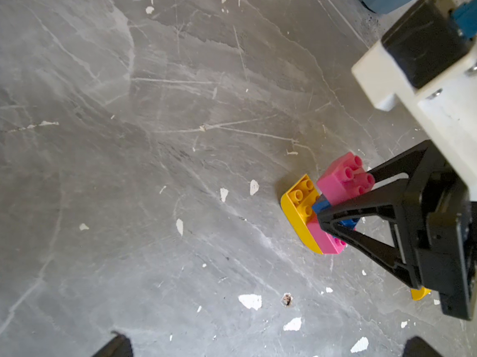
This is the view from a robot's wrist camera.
- A hand reaching in from which edge of the photo is less likely to knock the pink brick at (330,244), left or right?
= left
- To tow the pink brick at (330,244) toward the nearer side edge of the picture, do you pull it right?
= yes
